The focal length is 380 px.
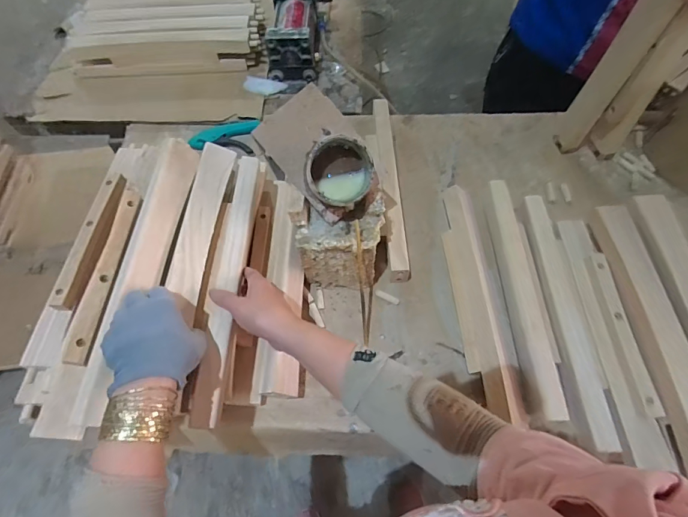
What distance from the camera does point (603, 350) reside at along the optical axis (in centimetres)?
52.8

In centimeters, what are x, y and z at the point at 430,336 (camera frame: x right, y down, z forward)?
(13.1, 11.8, 57.7)

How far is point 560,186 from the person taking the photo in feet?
2.279

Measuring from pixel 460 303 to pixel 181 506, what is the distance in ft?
3.771

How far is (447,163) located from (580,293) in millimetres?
329

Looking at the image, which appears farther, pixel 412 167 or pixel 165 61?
pixel 165 61

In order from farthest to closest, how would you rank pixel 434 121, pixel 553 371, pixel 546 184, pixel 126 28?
pixel 126 28 → pixel 434 121 → pixel 546 184 → pixel 553 371

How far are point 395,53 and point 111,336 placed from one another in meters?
2.458

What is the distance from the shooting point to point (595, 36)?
29.95 inches

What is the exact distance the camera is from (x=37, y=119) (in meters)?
0.843

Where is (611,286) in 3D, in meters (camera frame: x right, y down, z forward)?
(0.385, 0.040, 0.552)

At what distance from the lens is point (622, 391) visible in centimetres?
49.8

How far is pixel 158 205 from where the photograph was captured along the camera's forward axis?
509 millimetres

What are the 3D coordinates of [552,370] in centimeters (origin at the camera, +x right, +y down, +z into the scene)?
(27.1, 14.5, 49.7)

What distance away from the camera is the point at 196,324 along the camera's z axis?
0.470 metres

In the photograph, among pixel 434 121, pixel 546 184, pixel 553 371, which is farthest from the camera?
pixel 434 121

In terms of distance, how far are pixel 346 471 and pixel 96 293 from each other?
103.1cm

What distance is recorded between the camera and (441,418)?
0.333m

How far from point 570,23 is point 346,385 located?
0.871m

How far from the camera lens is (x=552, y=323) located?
54.2 cm

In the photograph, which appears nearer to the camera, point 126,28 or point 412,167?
point 412,167

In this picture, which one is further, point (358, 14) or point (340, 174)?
point (358, 14)

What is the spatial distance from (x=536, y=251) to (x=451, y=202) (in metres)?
0.153
